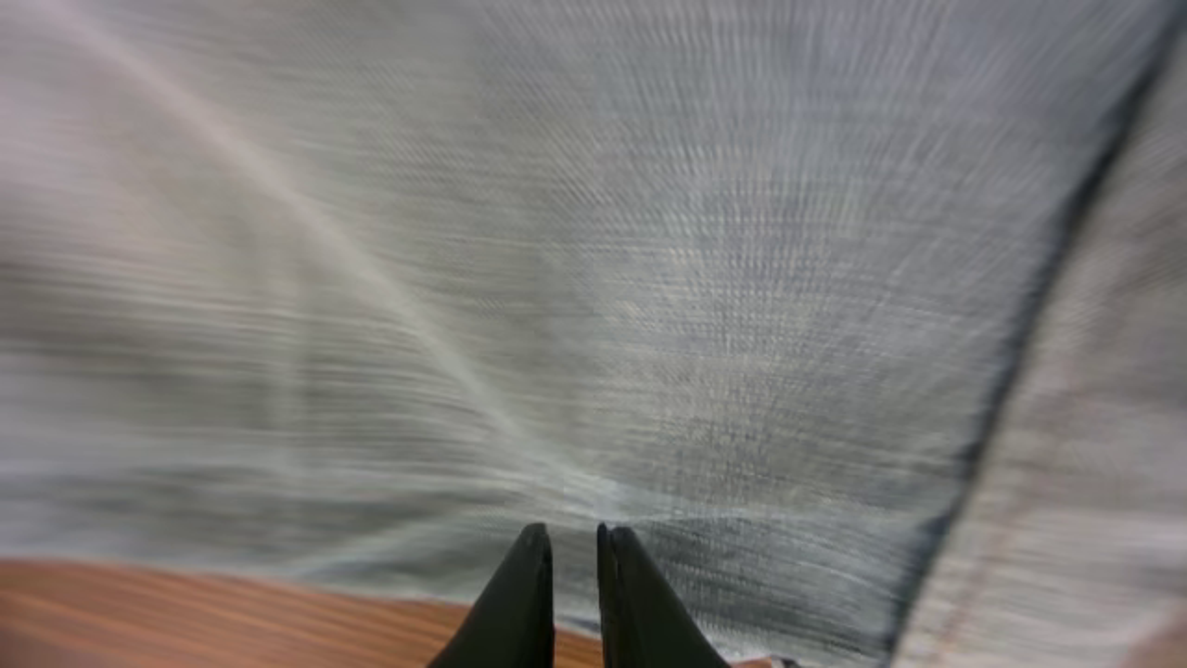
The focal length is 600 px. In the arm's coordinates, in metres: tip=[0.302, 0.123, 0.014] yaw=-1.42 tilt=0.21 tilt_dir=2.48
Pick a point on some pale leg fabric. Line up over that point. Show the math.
Pale leg fabric: pixel (475, 268)
Going straight down, the gripper lands at: (607, 444)
Offset right in the picture ~ -0.024 m
Offset up in the picture ~ 0.034 m
Picture right, in the arm's axes = (cos(yaw), sin(yaw)) = (cos(-1.42), sin(-1.42)) = (0.150, -0.989)
Picture up, in the arm's axes = (-sin(yaw), cos(yaw)) = (0.989, 0.150)
Move = offset right * picture right + offset up * picture up = -0.024 * (0.150, -0.989) + 0.034 * (0.989, 0.150) = (0.030, 0.029) m
Target = tip + move = (0.302, 0.123) + (0.030, 0.029) = (0.332, 0.152) m
Distance to move = sqrt(0.030**2 + 0.029**2) = 0.042 m
Lined up before moving (within 0.02 m)? 0.042 >= 0.02, so no
